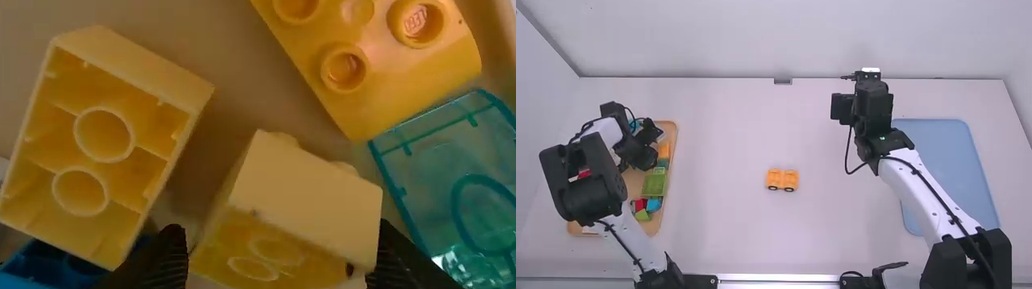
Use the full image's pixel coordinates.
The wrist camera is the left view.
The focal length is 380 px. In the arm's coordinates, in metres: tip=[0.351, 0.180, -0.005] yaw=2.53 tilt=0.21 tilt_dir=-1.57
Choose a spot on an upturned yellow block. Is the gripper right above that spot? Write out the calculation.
Upturned yellow block: at (96, 141)
Spot straight below the gripper: (277, 242)
Gap right in the image ~ -0.039 m
Gap up in the image ~ 0.028 m
Image right, in the arm's axes = (cos(yaw), sin(yaw)) = (cos(2.53), sin(2.53)) = (-0.819, 0.574)
Image up, in the arm's axes = (-sin(yaw), cos(yaw)) = (-0.574, -0.819)
Move = gap right * image right + gap up * image up = -0.039 * (-0.819, 0.574) + 0.028 * (-0.574, -0.819) = (0.016, -0.045) m
Target = tip + move = (0.351, 0.180) + (0.016, -0.045) = (0.367, 0.135) m
Length of the move = sqrt(0.016**2 + (-0.045)**2) = 0.048 m
Lined up (within 0.02 m)? 0.048 >= 0.02, so no
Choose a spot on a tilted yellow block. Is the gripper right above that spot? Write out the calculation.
Tilted yellow block: at (297, 199)
Spot straight below the gripper: (277, 242)
Gap right in the image ~ 0.006 m
Gap up in the image ~ 0.019 m
Image right, in the arm's axes = (cos(yaw), sin(yaw)) = (cos(2.53), sin(2.53)) = (-0.819, 0.574)
Image up, in the arm's axes = (-sin(yaw), cos(yaw)) = (-0.574, -0.819)
Move = gap right * image right + gap up * image up = 0.006 * (-0.819, 0.574) + 0.019 * (-0.574, -0.819) = (-0.016, -0.012) m
Target = tip + move = (0.351, 0.180) + (-0.016, -0.012) = (0.335, 0.168) m
Length of the move = sqrt((-0.016)**2 + (-0.012)**2) = 0.02000 m
Lined up (within 0.02 m)? 0.02000 >= 0.02, so no
